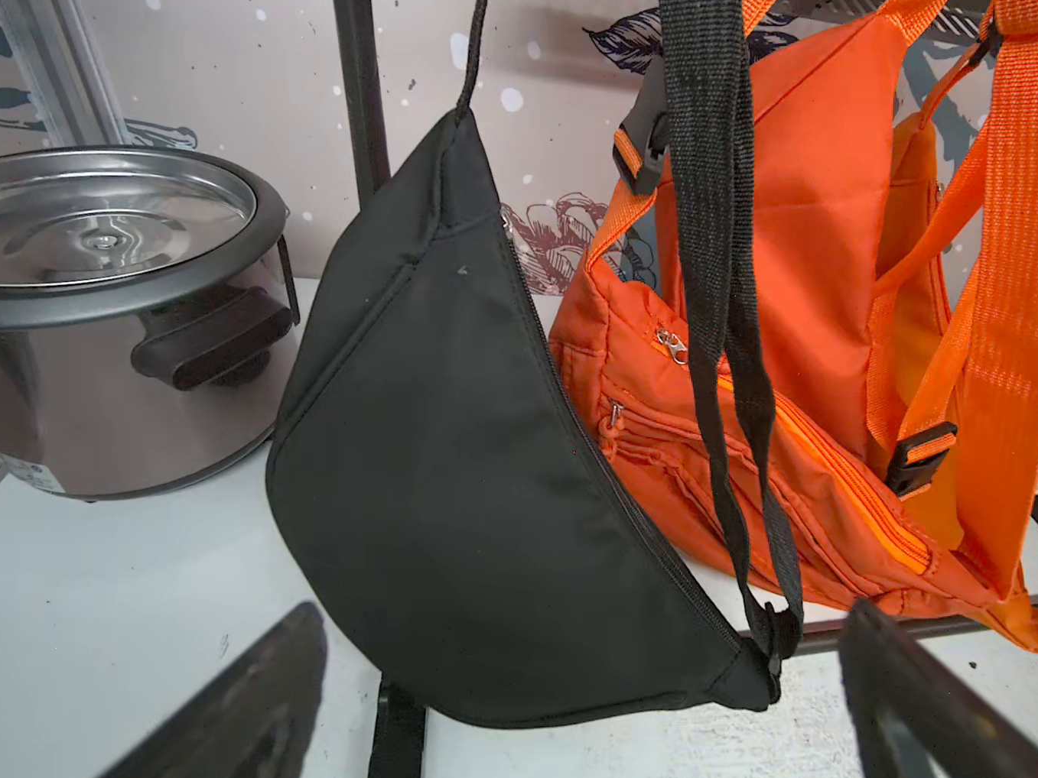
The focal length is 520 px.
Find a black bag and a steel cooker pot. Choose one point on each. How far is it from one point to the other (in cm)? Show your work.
Black bag: pixel (483, 557), depth ≈ 24.4 cm
Steel cooker pot: pixel (80, 280), depth ≈ 26.8 cm
Gap in the image plane ≈ 24.9 cm
Depth gap = 26.8 - 24.4 = 2.4 cm
Distance = √(gap in the image plane² + depth gap²) = √(24.9² + 2.4²) = 25.0 cm
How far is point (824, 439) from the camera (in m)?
0.289
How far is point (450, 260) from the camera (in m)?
0.199
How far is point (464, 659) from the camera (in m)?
0.271
